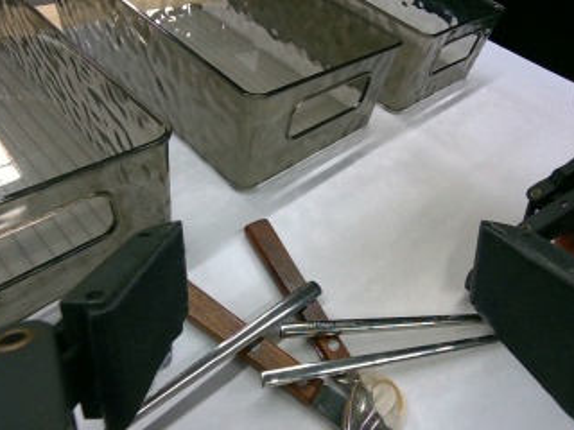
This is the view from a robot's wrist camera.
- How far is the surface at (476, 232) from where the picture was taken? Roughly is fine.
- 0.28 meters.
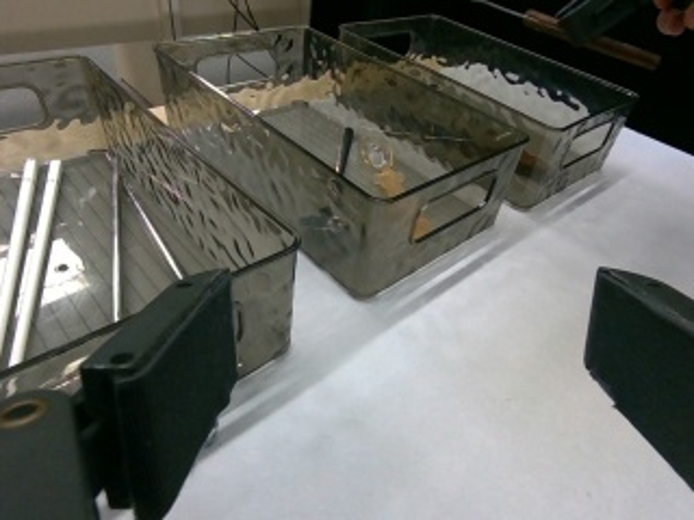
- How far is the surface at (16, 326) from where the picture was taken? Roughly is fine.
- 0.25 meters.
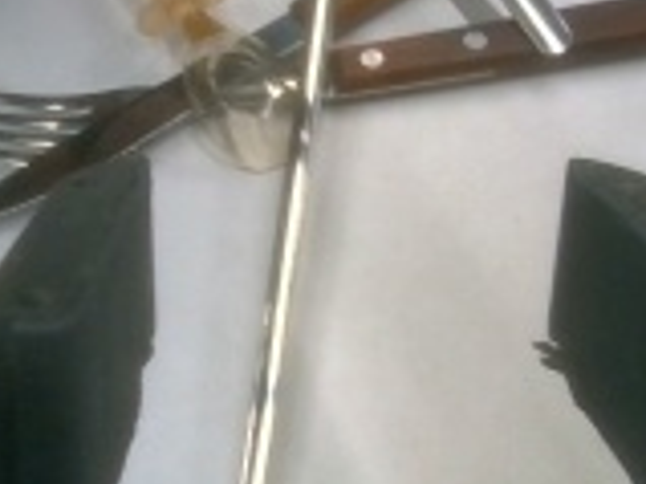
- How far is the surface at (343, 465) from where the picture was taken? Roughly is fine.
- 0.19 meters.
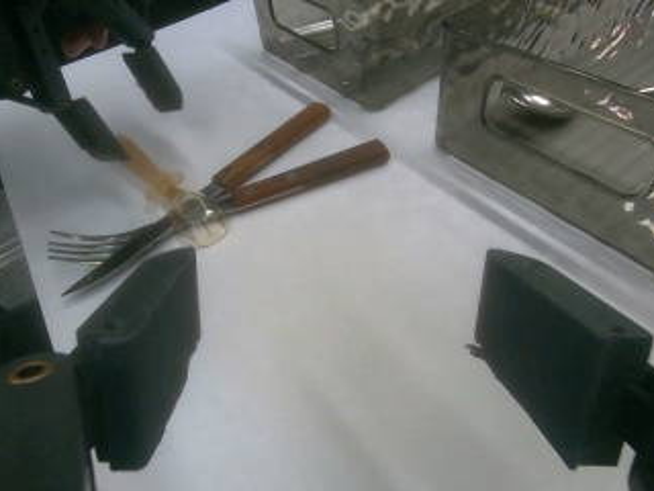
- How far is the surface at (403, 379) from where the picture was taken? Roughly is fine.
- 0.19 meters.
